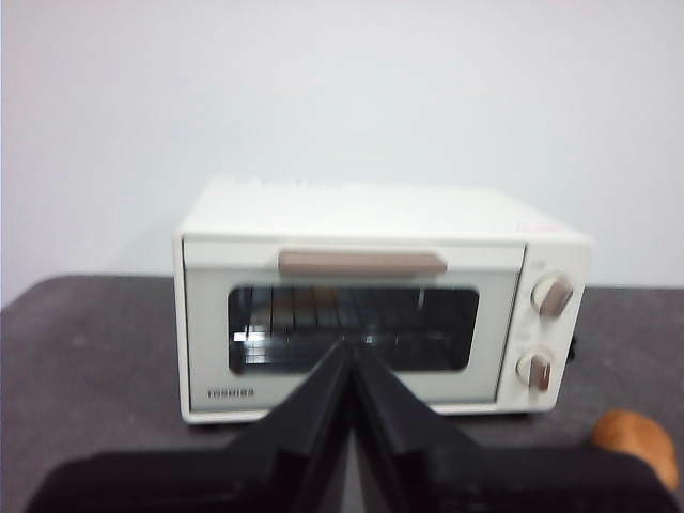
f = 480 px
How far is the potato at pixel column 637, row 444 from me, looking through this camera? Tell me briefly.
40.4 centimetres, roughly.

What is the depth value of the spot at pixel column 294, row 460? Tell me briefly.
It's about 6.5 centimetres away.

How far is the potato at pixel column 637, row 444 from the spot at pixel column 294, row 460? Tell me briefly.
It comes to 43.8 centimetres.

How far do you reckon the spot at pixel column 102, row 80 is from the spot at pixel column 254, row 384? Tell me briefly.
That's roughly 51.8 centimetres.

